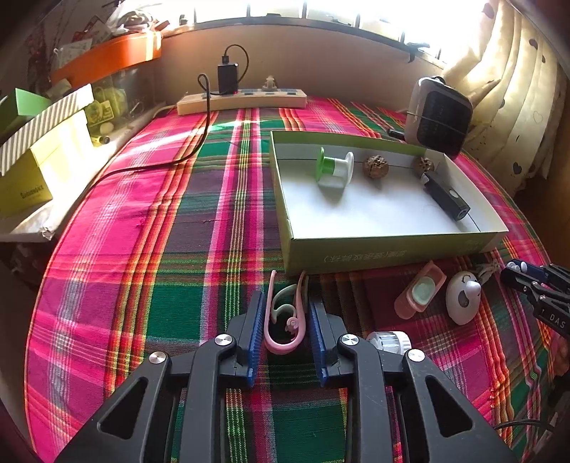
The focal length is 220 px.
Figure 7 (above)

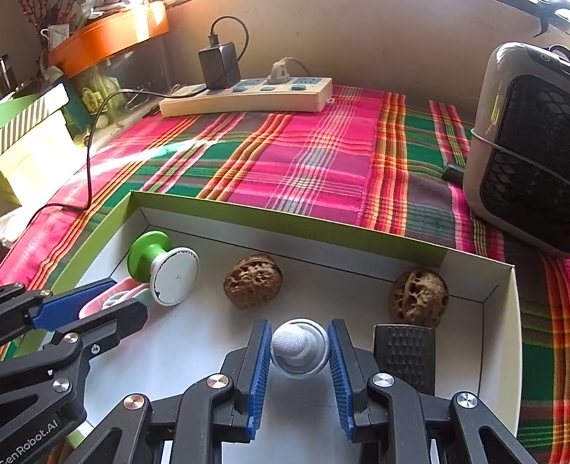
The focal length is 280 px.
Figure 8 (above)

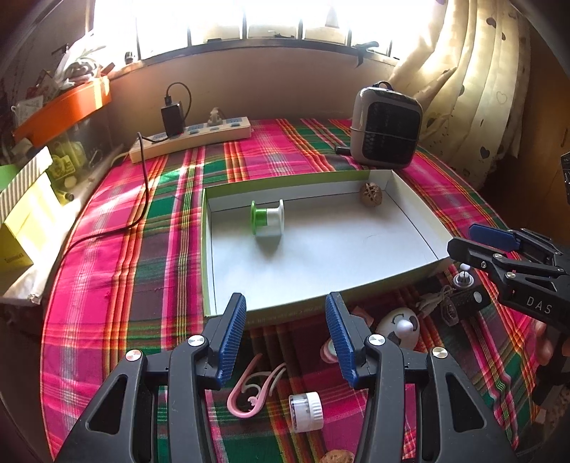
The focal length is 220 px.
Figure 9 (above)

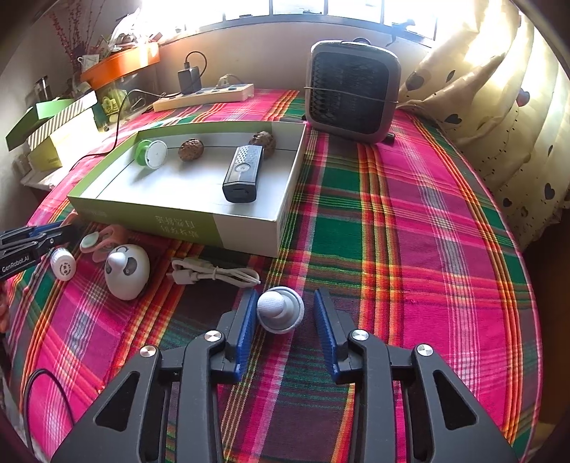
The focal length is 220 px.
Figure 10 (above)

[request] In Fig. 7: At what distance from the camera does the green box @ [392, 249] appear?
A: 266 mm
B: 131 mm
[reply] B: 131 mm
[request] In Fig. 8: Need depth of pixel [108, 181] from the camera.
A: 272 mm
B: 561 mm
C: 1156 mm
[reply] A: 272 mm
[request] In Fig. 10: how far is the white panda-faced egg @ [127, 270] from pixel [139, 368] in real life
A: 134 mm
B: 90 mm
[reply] B: 90 mm
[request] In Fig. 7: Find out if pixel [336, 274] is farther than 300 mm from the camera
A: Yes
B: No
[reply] B: No
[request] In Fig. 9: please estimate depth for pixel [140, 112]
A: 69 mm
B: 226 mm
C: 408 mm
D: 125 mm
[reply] C: 408 mm
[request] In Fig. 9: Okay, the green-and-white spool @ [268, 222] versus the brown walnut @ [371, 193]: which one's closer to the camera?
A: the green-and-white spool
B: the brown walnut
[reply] A: the green-and-white spool
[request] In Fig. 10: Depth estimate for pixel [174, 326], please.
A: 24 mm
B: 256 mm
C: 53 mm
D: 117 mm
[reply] D: 117 mm
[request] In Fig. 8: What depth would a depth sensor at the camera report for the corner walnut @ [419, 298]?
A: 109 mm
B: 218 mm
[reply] A: 109 mm
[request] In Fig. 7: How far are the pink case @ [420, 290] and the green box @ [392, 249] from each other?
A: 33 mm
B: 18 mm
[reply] A: 33 mm
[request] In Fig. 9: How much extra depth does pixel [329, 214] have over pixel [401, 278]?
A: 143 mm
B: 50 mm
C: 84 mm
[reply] C: 84 mm
